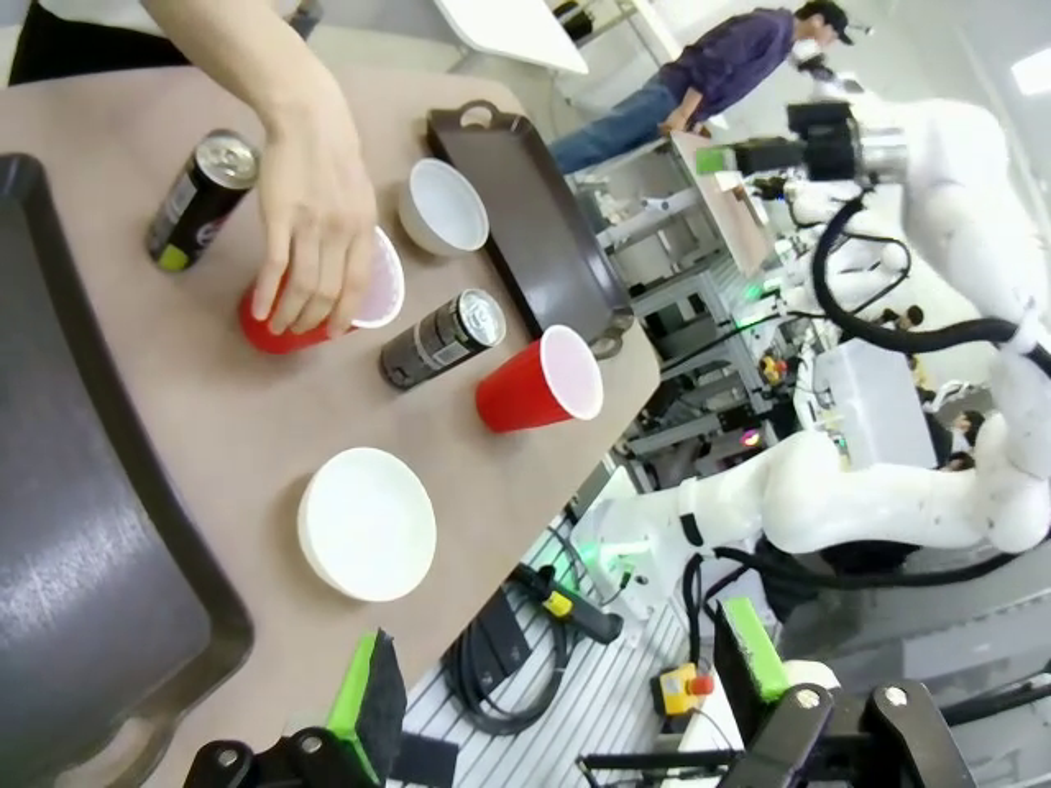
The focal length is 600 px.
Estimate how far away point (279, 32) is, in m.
0.313
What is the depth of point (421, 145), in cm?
68.9
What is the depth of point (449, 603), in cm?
50.5
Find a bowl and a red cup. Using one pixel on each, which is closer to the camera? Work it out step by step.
Bowl: pixel (457, 212), depth ≈ 65.9 cm
Red cup: pixel (549, 384), depth ≈ 54.1 cm
Depths: 54.1 < 65.9
Closer to the camera: red cup
